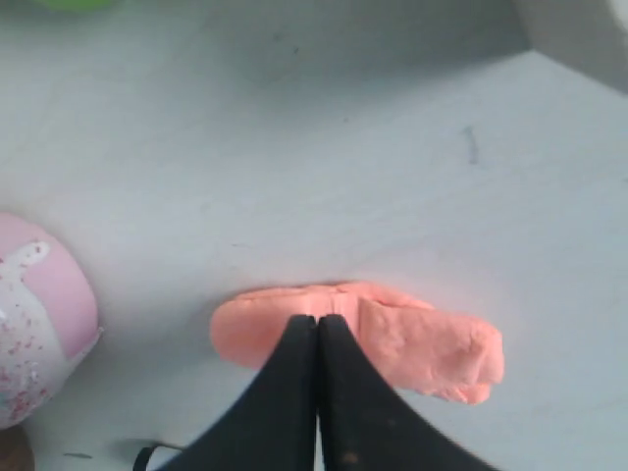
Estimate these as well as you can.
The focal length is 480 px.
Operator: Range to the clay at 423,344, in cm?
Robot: Approximately 12.6 centimeters.
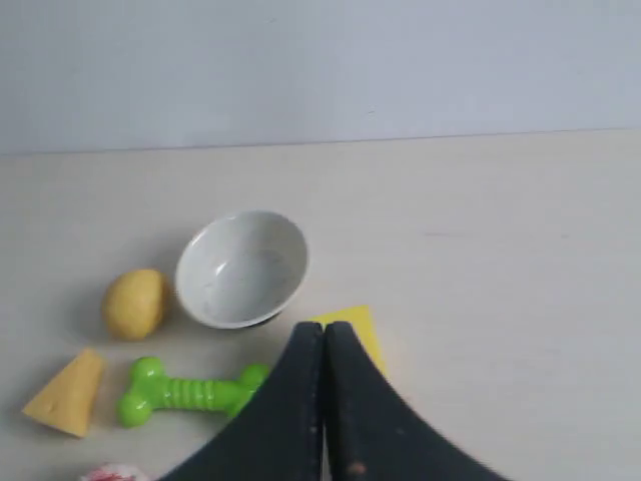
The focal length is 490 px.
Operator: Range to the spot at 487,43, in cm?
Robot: Approximately 47.5 centimeters.
